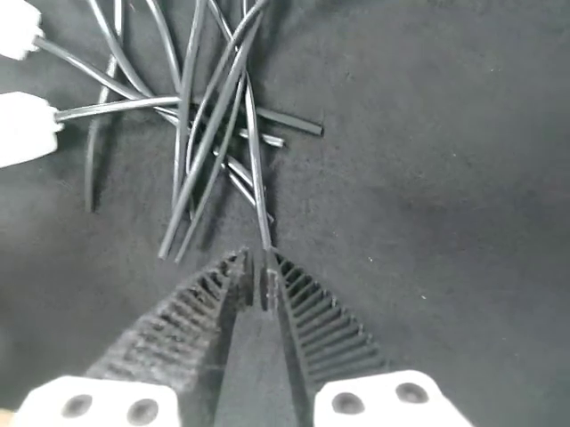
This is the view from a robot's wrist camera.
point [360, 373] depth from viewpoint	8.3 centimeters
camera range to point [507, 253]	18.3 centimeters
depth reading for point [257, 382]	20.7 centimeters
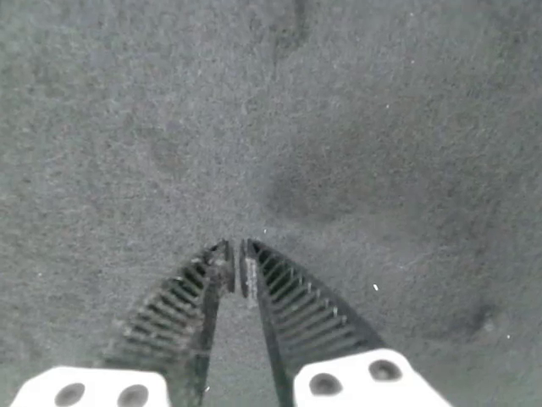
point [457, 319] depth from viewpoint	15.8 centimeters
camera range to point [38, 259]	14.4 centimeters
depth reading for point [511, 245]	14.5 centimeters
